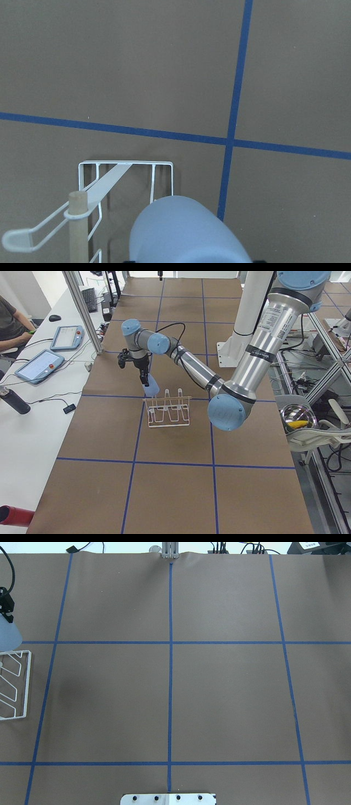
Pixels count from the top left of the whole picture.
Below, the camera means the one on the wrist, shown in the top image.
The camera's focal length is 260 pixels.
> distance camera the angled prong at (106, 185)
253 millimeters
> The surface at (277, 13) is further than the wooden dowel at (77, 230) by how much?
142 millimeters
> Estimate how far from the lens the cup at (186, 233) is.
138 millimeters
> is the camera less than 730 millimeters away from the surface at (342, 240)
yes
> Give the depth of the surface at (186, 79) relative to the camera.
348 millimeters
